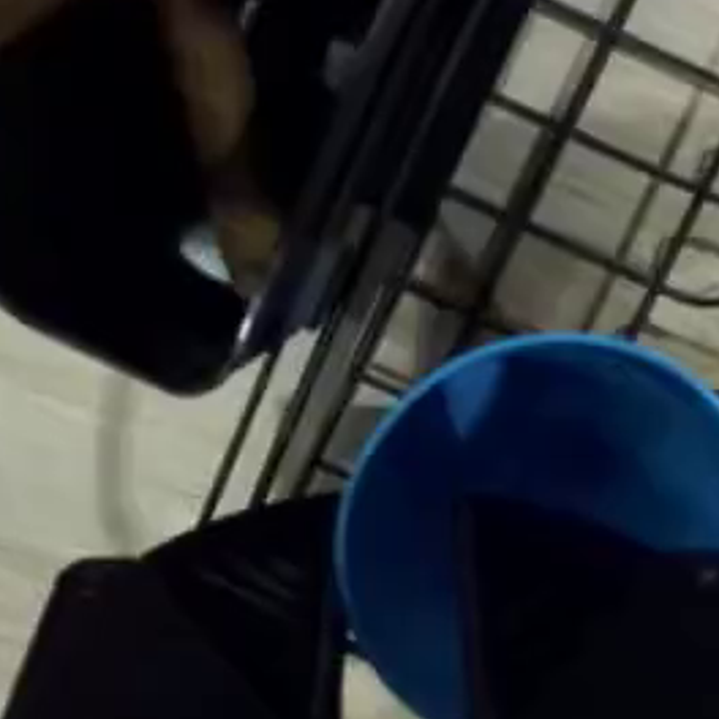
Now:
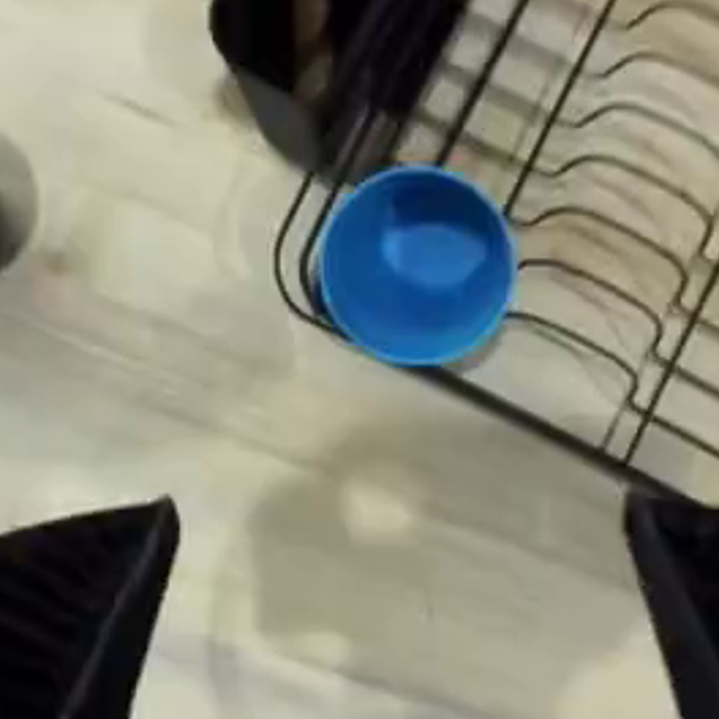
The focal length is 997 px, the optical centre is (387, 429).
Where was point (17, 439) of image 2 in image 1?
out of view
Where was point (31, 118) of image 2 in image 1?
out of view
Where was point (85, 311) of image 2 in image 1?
out of view
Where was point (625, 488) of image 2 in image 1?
out of view
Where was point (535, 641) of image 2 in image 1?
out of view
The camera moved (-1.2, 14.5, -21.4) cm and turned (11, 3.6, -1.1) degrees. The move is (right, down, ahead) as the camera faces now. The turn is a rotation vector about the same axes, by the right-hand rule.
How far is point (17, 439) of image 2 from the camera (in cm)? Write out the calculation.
In image 1: out of view, so can't triangulate
Depth ≈ 48.3 cm
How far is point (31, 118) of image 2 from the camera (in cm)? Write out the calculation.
In image 1: out of view, so can't triangulate
Depth ≈ 48.4 cm
